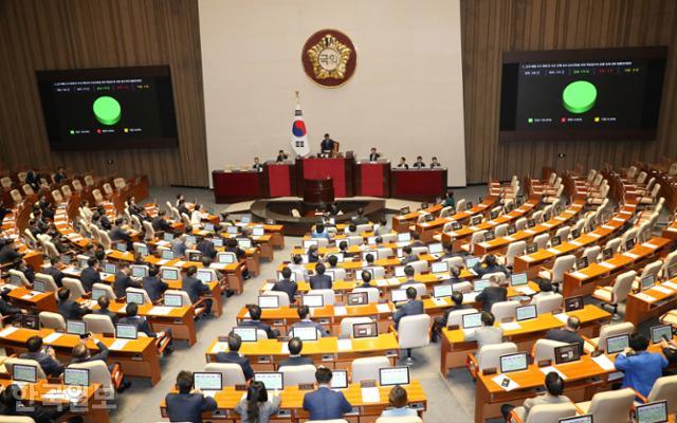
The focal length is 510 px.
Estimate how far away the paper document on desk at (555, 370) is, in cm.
645.1
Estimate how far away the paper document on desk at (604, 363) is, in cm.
651.6
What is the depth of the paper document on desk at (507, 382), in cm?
626.2
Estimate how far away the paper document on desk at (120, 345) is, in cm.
762.5
